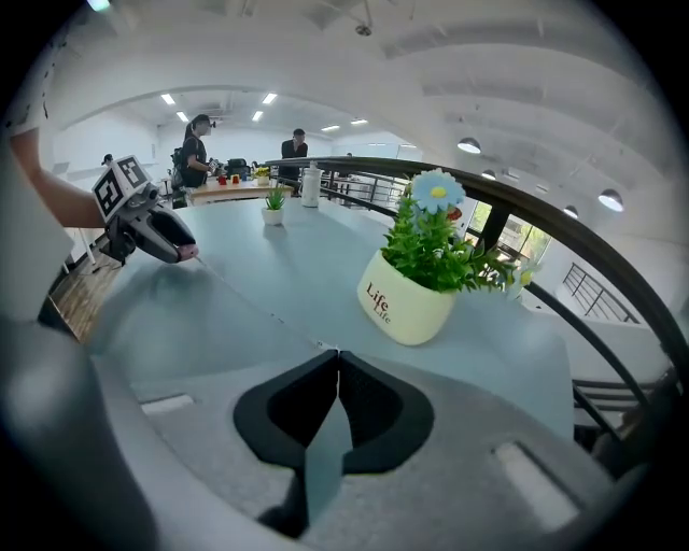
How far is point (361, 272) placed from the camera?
0.976 feet

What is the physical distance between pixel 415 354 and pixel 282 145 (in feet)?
10.55

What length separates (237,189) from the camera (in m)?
1.03

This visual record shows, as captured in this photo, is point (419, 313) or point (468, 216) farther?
point (468, 216)

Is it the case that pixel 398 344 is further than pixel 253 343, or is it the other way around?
pixel 398 344

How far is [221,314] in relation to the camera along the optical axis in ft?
0.57

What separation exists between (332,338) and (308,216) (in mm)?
479

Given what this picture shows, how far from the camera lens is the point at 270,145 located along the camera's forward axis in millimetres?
4052

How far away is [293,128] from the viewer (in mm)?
4017

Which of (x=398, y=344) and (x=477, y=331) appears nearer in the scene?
(x=398, y=344)

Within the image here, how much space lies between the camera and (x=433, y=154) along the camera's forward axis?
3.67 m

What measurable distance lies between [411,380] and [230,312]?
0.727 ft

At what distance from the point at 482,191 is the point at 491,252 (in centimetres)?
46.0

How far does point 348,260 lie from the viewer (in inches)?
12.87

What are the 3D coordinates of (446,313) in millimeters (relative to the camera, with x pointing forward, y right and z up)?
(164, 121, -46)

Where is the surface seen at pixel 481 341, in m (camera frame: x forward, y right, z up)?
(0.188, 0.212, -0.102)

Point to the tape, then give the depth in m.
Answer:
[242, 297], 0.203 m

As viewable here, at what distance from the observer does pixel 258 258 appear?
0.29 meters
